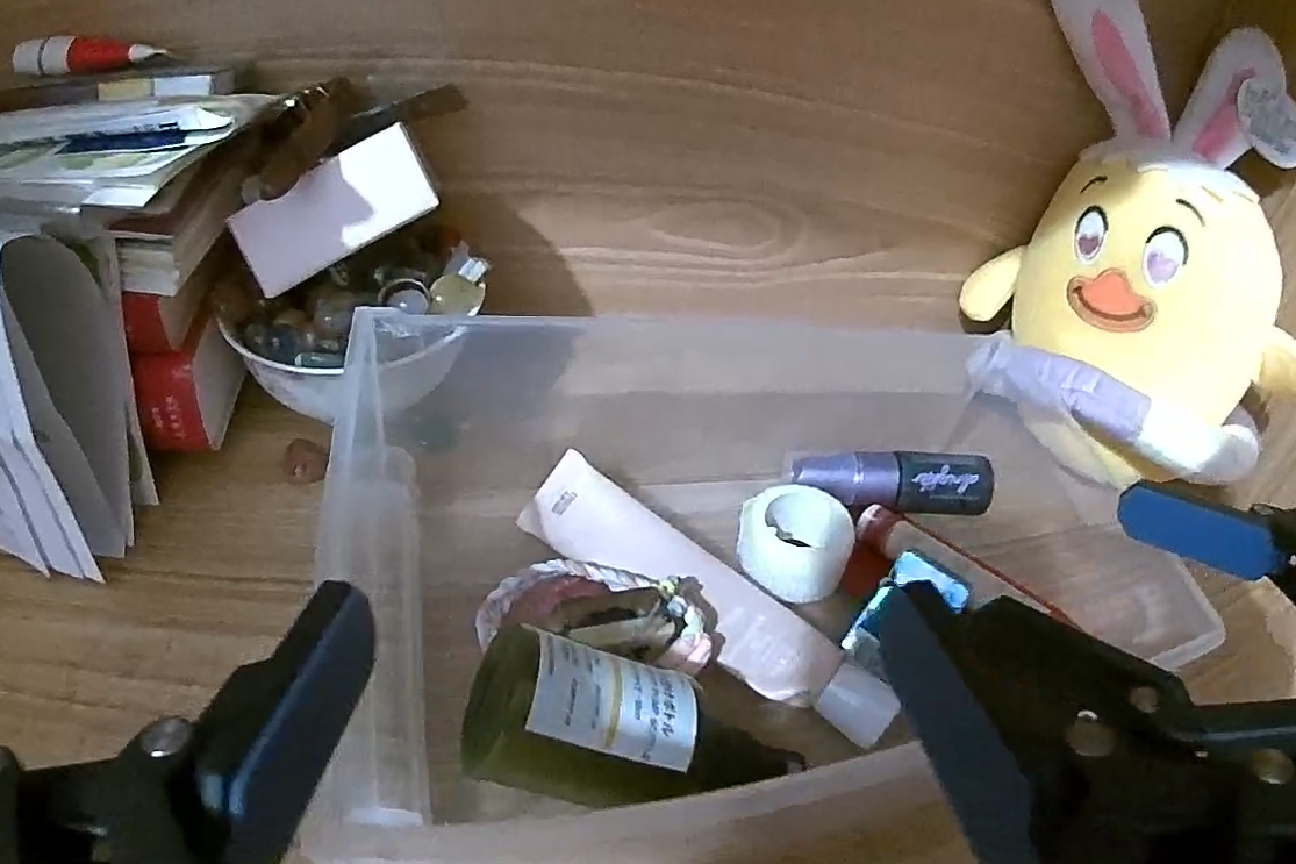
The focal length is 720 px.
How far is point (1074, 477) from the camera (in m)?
0.238
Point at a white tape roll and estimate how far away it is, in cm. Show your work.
Position in the image: (793, 530)
Edge pixels: (739, 518), (845, 564)
Size in pixels = sqrt((845 - 739)**2 + (564 - 518)**2) = 116 px
Actual size ~ 4.1 cm
Depth = focal length * actual size / size in pixels = 720 * 4.1 / 116 = 25.4 cm
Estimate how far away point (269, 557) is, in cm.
22.6
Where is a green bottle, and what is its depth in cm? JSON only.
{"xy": [567, 720], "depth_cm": 14.8}
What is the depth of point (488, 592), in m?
0.233
